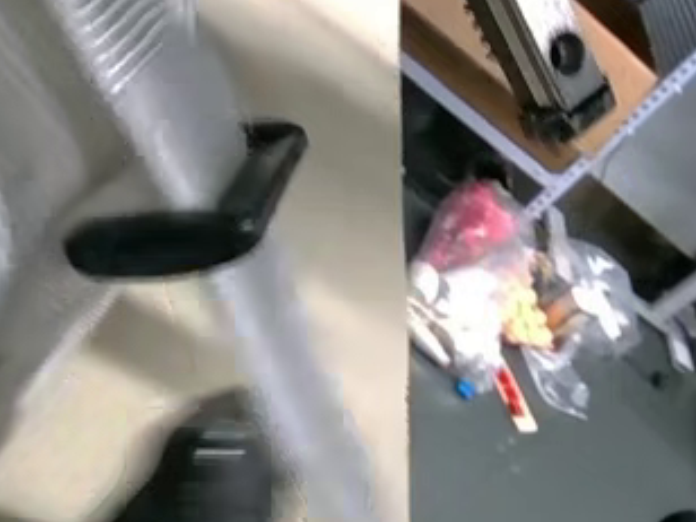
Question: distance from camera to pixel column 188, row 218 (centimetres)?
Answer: 7.8cm

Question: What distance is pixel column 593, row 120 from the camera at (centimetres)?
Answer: 13.2cm

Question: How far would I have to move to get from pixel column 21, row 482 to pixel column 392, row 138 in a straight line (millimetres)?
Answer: 162mm

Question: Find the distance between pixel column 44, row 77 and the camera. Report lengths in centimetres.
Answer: 7.6cm

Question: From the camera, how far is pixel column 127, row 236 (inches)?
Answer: 3.0in

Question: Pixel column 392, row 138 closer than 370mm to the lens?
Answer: Yes

